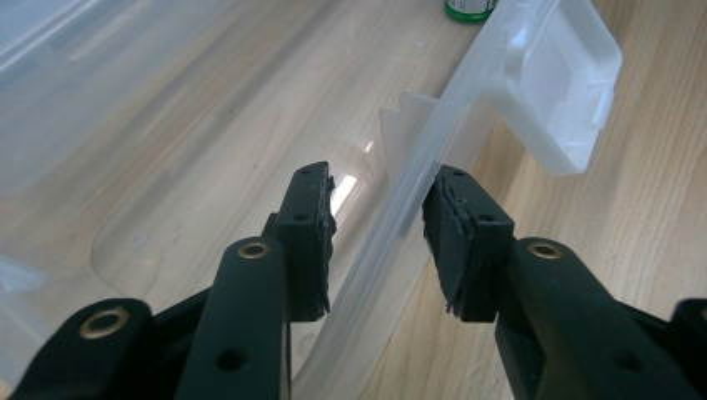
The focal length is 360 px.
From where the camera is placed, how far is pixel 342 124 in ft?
0.75

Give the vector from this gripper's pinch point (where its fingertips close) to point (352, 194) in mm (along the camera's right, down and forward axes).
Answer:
(-10, -5, 89)

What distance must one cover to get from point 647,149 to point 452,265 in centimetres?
17.2

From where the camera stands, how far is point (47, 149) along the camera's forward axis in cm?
25.6

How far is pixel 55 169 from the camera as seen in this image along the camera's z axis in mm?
245

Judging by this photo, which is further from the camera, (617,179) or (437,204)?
(617,179)

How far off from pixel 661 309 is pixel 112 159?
31.4cm

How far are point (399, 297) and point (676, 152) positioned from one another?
6.40 inches

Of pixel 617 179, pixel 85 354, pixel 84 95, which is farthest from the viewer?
pixel 84 95

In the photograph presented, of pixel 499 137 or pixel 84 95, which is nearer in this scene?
pixel 499 137

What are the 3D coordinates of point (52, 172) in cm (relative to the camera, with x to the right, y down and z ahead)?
(-20.5, -1.9, 24.4)

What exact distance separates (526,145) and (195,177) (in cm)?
18.5

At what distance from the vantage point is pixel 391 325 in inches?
6.34

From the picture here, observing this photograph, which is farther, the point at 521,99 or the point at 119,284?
the point at 119,284

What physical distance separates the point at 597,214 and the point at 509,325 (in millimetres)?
132

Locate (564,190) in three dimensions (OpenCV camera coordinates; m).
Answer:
(0.107, -0.005, 0.184)

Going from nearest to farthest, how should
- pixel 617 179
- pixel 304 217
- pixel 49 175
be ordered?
1. pixel 304 217
2. pixel 617 179
3. pixel 49 175

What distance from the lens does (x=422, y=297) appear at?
16.6 cm

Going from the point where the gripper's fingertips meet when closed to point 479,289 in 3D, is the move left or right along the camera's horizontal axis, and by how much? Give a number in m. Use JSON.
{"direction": "right", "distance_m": 0.018}

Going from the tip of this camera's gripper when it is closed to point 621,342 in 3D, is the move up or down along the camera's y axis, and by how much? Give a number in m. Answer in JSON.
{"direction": "down", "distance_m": 0.019}

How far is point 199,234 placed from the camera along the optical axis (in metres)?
0.20

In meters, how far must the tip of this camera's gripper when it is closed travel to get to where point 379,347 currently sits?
0.08

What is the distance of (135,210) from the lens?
216 mm

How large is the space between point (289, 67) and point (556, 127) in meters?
0.19

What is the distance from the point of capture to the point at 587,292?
0.06 m

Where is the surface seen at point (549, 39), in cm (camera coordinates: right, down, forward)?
(7.0, -5.8, 12.8)

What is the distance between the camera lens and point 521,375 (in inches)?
2.67
